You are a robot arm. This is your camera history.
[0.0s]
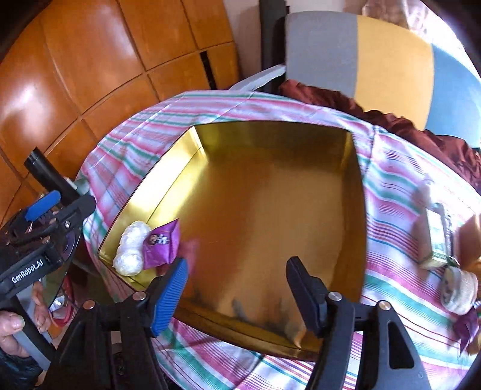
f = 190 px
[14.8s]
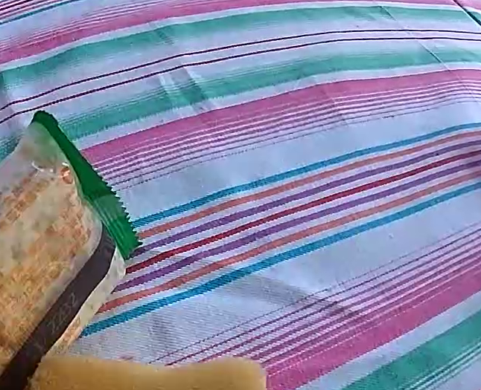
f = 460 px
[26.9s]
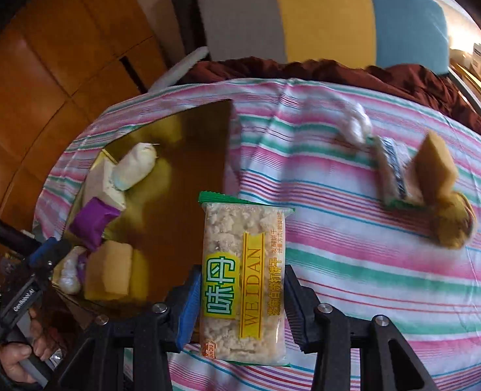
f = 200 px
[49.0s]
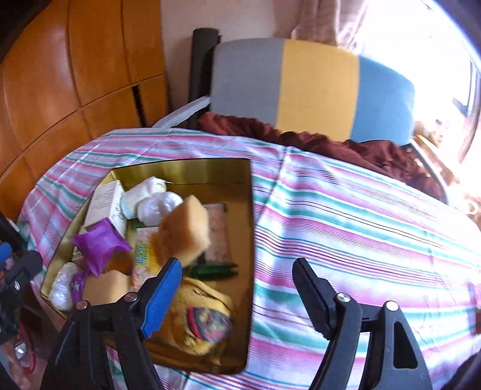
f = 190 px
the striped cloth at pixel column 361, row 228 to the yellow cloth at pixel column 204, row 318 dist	10 inches
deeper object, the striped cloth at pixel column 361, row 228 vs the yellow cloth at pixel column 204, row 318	the striped cloth
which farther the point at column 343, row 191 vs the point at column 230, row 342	the point at column 343, row 191
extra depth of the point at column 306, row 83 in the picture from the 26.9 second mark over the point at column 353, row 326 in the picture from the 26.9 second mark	12 inches
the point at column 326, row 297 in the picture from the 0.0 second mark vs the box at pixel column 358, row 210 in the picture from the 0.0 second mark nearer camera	the point at column 326, row 297 in the picture from the 0.0 second mark
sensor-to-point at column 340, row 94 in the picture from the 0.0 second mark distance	15 inches
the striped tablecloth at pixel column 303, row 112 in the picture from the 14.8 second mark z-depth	9 inches
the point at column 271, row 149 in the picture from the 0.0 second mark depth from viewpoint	12 inches
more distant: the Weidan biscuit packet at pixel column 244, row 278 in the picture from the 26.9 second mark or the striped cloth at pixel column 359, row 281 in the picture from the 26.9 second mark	the striped cloth
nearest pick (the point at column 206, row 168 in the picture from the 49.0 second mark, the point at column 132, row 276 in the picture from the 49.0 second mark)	the point at column 132, row 276 in the picture from the 49.0 second mark
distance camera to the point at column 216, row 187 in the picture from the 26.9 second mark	10 inches
